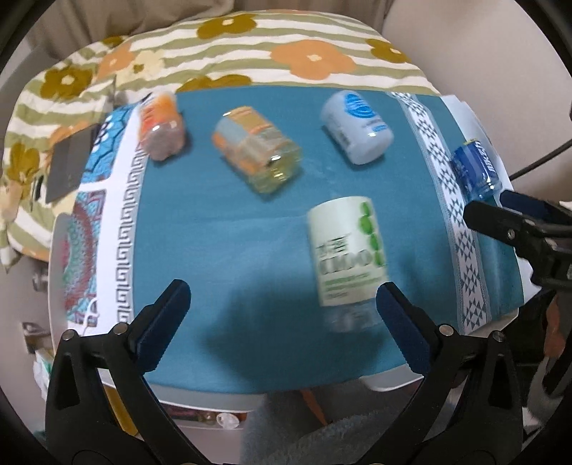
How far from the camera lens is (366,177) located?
0.253m

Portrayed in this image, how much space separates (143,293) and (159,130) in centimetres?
17.8

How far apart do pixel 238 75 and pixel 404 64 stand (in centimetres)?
65.1

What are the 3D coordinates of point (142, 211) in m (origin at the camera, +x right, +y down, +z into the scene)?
(-0.169, -0.010, 0.223)

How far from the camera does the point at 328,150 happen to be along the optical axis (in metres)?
0.261

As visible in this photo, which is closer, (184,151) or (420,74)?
(184,151)

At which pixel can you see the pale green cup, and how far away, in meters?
(348, 252), 0.162 meters

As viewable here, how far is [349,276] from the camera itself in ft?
0.517

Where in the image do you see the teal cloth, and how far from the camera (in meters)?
[222, 233], 0.222 meters

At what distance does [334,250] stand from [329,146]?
0.151 meters

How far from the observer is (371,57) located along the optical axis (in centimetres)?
63.5

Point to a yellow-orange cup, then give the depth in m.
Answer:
(257, 155), 0.191 m

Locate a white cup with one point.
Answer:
(355, 127)

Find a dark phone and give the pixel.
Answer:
(68, 167)

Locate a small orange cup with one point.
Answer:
(161,125)

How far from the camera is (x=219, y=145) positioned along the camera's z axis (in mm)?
213

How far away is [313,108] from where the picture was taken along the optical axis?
0.933ft

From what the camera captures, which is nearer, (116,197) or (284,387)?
(284,387)

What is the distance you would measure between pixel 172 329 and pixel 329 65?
787 mm

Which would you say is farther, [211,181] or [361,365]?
[211,181]

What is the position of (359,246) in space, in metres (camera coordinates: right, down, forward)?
(0.057, 0.021, 0.161)

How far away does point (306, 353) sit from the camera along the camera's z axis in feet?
0.611

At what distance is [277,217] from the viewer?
0.755ft
